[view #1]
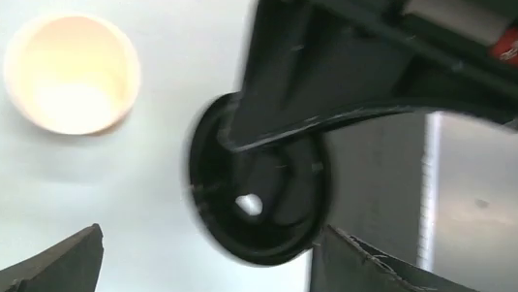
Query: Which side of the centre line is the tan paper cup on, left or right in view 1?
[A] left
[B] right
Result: [A] left
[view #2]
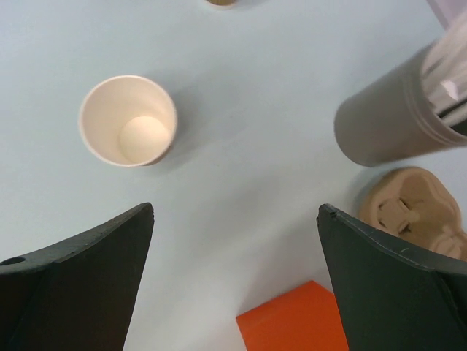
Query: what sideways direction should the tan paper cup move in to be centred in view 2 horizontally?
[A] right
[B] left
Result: [A] right
